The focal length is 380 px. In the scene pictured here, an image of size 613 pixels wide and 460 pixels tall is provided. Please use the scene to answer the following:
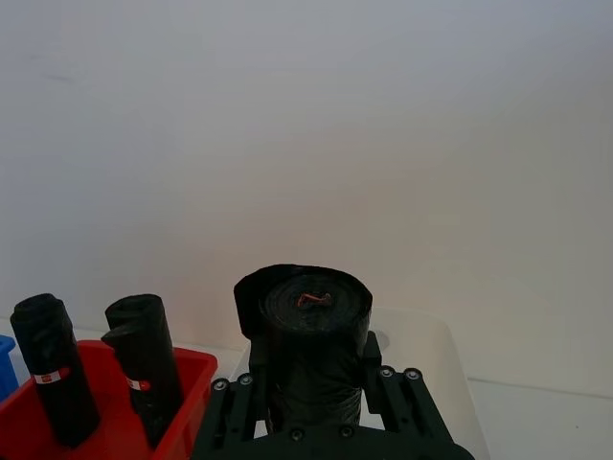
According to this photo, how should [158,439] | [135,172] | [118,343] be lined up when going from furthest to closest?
[135,172], [158,439], [118,343]

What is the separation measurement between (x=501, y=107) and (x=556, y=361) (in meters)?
0.30

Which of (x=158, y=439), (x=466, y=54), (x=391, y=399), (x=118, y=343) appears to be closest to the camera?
(x=391, y=399)

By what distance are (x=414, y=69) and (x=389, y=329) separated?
0.27 metres

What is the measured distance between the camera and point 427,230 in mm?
403

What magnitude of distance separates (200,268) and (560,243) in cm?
40.7

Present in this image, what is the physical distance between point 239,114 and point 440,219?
0.781 ft

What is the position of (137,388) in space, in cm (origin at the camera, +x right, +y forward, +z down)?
(-15.2, 33.9, 14.3)

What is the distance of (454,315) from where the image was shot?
43.7 cm

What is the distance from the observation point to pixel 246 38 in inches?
14.43

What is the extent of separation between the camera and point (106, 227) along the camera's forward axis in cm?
48.3

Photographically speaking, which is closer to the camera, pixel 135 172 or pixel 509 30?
pixel 509 30

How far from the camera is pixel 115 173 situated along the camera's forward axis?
1.479ft

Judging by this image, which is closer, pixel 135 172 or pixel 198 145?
pixel 198 145

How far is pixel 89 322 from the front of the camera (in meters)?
0.56

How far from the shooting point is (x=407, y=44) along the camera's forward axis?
0.34m

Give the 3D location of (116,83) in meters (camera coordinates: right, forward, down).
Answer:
(-0.206, 0.409, -0.160)

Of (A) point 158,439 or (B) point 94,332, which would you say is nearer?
(A) point 158,439

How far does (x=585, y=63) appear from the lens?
12.58 inches

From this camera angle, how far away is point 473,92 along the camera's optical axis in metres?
0.34

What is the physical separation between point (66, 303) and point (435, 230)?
523 millimetres

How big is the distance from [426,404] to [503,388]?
402mm

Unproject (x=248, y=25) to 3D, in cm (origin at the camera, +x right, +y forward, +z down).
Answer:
(-5.5, 36.1, -19.8)
